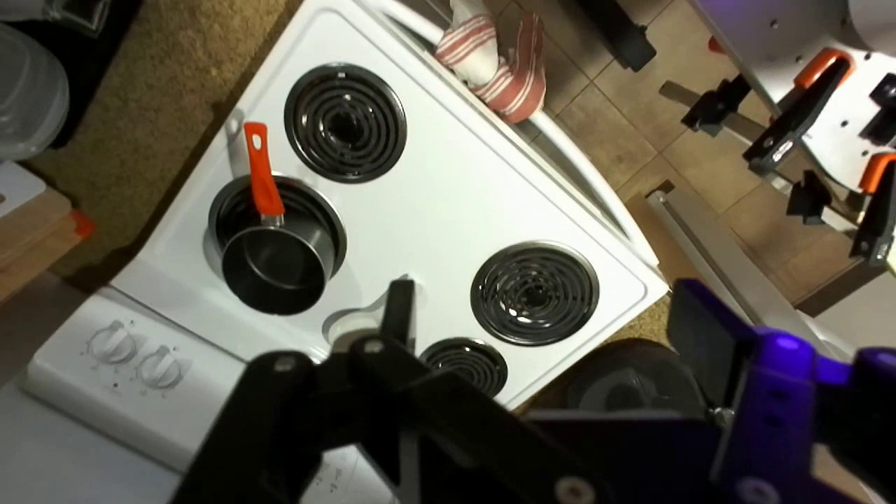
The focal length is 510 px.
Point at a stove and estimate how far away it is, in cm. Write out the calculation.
Pixel: (452, 212)
Edge pixels: (219, 129), (567, 367)
Apparent size = √((567 - 219)² + (367 - 129)²) = 422 px
Real size ≈ 76.2 cm
Depth = focal length × real size / apparent size = 510 × 76.2 / 422 = 92.1 cm
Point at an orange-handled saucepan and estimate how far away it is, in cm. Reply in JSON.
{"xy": [278, 256], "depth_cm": 89.2}
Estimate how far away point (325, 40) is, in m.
0.72
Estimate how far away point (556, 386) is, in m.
1.09
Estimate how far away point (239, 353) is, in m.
0.90
